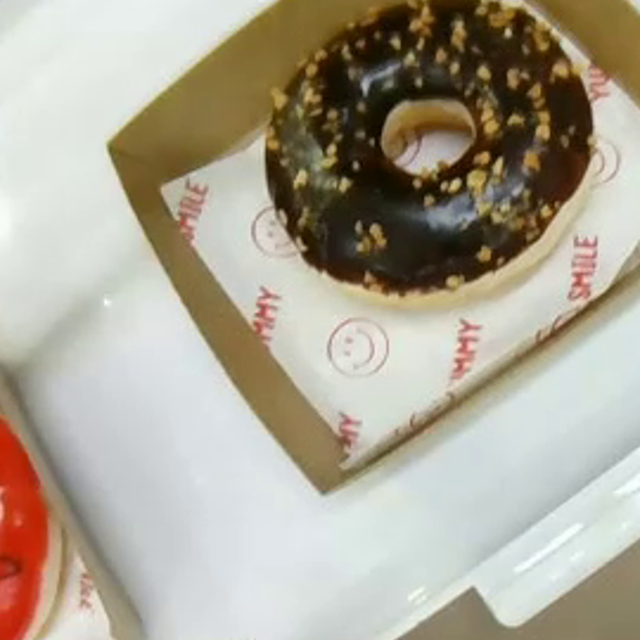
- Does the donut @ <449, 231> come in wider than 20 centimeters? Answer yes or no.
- no
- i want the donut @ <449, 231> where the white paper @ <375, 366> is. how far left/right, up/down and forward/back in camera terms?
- left 2 centimeters, down 3 centimeters, forward 3 centimeters
